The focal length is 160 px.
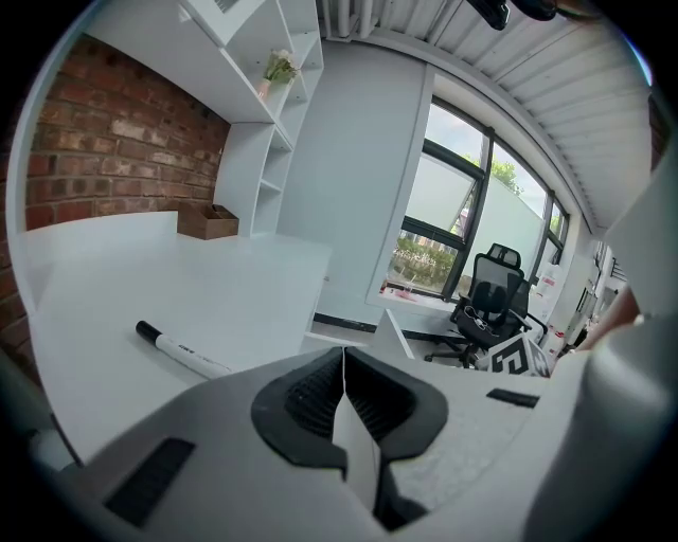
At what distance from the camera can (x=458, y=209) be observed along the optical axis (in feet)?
4.928

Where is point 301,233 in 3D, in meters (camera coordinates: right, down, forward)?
(-0.302, -0.280, 1.206)

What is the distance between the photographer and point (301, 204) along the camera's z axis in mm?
1143

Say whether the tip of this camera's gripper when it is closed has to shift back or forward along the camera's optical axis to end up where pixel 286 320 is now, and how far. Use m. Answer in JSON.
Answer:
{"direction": "forward", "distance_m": 0.114}

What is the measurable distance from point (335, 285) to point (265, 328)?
3.783 feet

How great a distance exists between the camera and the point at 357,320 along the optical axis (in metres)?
1.452

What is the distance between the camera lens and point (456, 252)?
1.610 m

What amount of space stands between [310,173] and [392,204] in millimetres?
670

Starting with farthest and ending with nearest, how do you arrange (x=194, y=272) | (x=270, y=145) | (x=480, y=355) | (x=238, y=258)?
(x=480, y=355) → (x=270, y=145) → (x=238, y=258) → (x=194, y=272)

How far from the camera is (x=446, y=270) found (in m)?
1.670

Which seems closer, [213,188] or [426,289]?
[213,188]

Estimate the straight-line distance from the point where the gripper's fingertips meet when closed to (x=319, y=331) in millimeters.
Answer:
1317

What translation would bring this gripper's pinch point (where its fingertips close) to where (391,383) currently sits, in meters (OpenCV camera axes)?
(0.015, -0.002, -0.049)

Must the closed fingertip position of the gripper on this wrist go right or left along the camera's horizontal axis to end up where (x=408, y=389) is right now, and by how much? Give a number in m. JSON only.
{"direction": "right", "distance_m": 0.019}

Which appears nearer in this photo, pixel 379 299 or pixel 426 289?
pixel 379 299

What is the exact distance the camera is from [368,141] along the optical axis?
40.29 inches

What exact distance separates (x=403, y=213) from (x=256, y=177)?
105.9 cm

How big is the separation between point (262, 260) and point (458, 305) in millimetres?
1494

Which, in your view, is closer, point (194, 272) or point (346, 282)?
point (194, 272)

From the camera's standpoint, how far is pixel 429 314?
1.465m

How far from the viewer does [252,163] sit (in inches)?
21.57

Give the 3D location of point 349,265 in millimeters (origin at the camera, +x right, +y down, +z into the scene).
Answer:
(71, -34, 1298)

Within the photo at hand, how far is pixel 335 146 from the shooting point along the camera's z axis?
1.027 m

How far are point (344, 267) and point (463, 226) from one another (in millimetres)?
1497

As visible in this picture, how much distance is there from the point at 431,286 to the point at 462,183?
4.081ft

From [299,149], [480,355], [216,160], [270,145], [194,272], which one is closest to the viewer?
[194,272]

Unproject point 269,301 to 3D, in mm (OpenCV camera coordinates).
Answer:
(-121, 55, 258)
